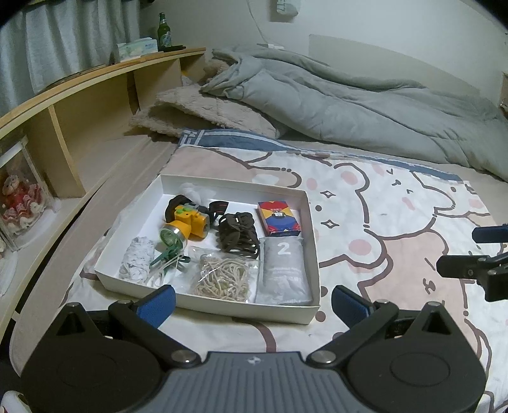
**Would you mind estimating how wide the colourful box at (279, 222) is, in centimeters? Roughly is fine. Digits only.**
6

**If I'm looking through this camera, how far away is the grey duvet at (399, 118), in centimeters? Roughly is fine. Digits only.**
70

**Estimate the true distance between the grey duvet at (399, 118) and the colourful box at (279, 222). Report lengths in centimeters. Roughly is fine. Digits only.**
71

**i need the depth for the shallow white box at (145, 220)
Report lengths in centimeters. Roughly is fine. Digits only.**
44

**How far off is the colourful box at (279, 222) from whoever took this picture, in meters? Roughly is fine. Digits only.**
0.44

